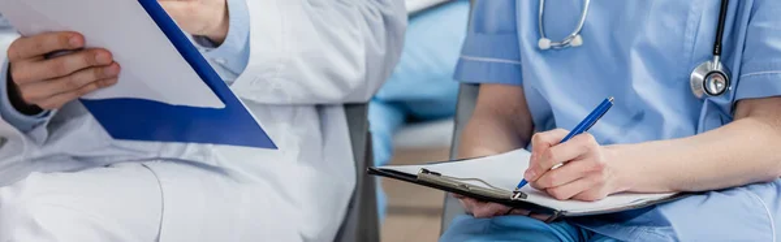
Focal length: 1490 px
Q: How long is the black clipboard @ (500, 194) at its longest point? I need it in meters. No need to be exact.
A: 0.3
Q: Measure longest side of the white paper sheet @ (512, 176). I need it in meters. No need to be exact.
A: 0.3
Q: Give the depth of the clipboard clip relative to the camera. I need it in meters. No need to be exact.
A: 1.4
